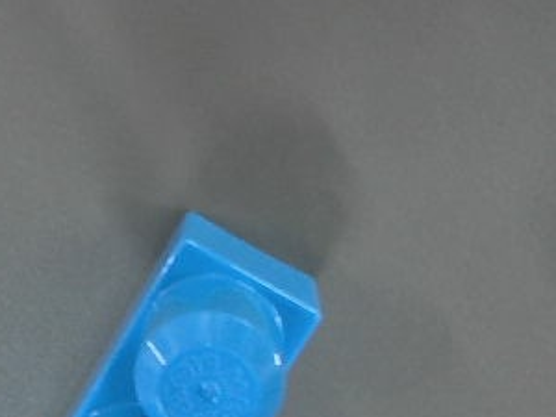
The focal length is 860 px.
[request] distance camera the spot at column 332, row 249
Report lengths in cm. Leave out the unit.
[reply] 18.4
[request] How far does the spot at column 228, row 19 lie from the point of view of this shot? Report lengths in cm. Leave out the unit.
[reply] 16.9
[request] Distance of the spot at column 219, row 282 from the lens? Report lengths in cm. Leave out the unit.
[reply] 16.3
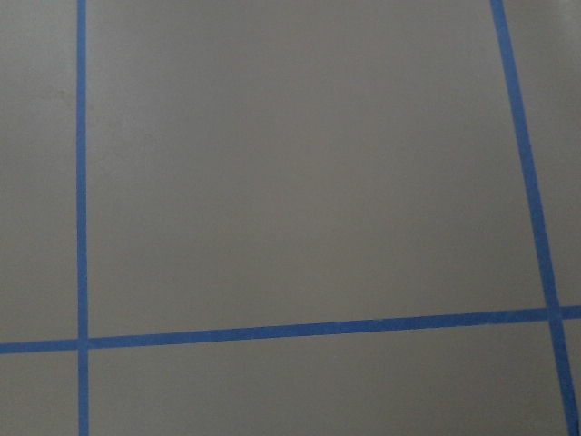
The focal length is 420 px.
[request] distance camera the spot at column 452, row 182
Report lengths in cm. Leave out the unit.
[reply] 35.2
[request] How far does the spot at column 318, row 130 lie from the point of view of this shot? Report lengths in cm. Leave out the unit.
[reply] 37.6
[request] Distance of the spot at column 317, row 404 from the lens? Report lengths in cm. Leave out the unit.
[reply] 34.5
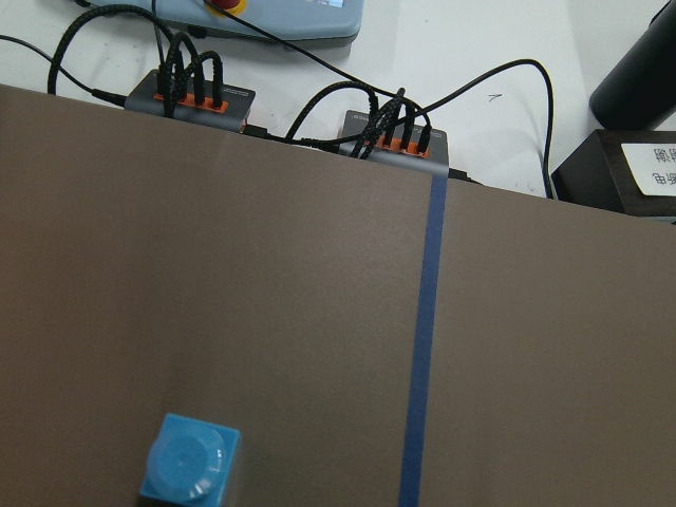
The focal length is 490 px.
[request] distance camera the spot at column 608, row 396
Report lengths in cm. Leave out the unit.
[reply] 27.4
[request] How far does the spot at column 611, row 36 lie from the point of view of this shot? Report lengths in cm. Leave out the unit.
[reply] 56.6
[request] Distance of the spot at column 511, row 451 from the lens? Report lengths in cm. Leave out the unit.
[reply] 25.4
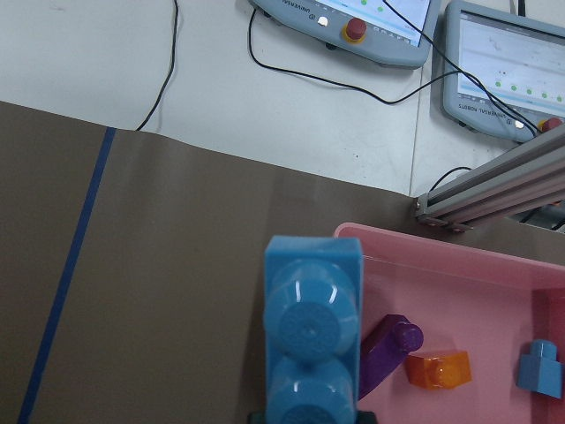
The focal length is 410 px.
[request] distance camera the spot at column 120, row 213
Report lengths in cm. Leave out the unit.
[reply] 44.0
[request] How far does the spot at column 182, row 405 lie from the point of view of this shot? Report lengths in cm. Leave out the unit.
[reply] 40.9
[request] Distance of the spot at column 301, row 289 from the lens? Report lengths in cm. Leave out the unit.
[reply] 12.9
